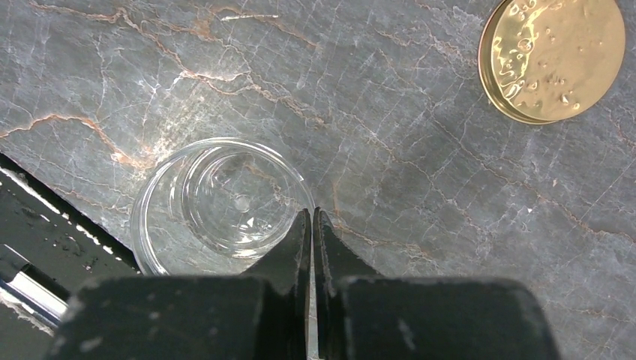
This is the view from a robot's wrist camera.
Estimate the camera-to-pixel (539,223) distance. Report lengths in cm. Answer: That's 21.8 centimetres.
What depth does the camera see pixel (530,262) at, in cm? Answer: The camera is 22.2 centimetres from pixel (530,262).
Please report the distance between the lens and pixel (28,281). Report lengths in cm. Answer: 20.4 centimetres.
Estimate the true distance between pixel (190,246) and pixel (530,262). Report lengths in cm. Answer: Around 23.0 centimetres.
